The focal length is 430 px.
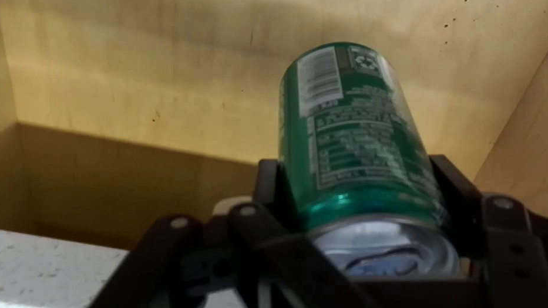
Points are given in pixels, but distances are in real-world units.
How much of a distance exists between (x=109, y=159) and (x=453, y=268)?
26.5 centimetres

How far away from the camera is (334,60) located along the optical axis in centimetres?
17.1

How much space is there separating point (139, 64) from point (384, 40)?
0.505 ft

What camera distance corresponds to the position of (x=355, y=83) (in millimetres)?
158

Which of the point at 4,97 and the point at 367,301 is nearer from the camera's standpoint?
the point at 367,301

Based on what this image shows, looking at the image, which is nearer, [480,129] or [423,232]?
[423,232]

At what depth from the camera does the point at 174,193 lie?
338 millimetres

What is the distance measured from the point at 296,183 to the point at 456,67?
0.573 feet

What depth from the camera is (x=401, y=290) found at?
0.312ft

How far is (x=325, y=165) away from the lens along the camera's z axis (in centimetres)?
13.2

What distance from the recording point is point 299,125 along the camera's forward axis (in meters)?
0.154

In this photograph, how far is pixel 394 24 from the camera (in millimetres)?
249

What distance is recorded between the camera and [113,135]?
309 millimetres

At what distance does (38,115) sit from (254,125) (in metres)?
0.154

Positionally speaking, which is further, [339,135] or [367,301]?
[339,135]

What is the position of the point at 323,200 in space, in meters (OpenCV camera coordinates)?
(0.014, 0.013, 0.124)

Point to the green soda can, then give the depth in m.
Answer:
(357, 146), 0.134 m

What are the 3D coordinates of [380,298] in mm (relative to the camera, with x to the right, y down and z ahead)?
(23, 31, 93)
